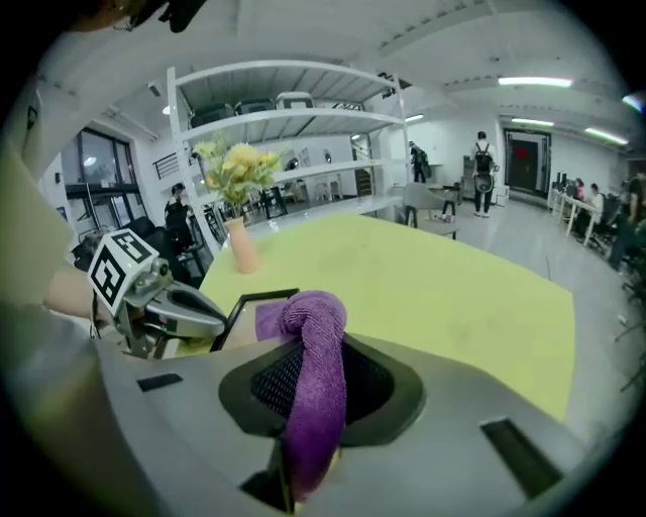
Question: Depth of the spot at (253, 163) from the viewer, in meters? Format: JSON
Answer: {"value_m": 0.307}

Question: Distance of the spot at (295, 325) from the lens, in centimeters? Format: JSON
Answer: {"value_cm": 10.1}

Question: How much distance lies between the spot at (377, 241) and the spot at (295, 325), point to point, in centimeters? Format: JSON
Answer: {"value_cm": 34.4}

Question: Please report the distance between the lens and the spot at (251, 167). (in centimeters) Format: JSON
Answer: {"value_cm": 31.1}

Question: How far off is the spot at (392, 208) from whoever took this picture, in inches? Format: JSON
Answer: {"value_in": 83.3}

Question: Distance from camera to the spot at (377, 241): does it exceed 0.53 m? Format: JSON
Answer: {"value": false}

